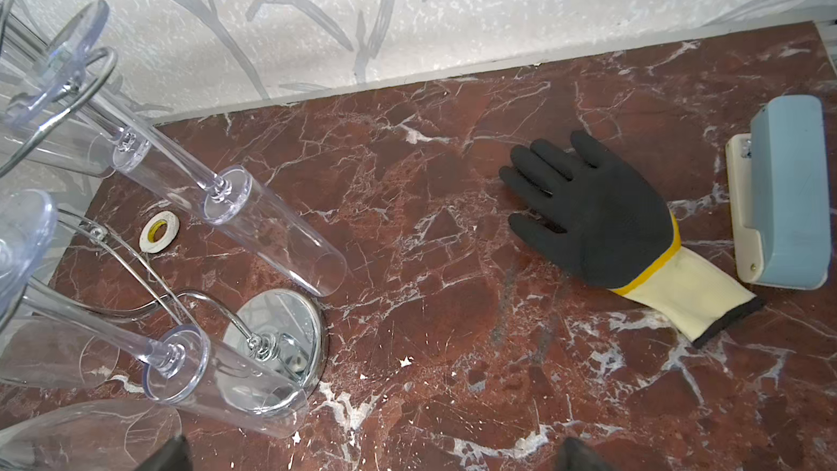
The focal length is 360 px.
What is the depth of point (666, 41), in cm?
44.6
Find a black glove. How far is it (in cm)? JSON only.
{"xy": [592, 216], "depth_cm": 35.1}
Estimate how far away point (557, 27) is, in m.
0.496
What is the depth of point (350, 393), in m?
0.398
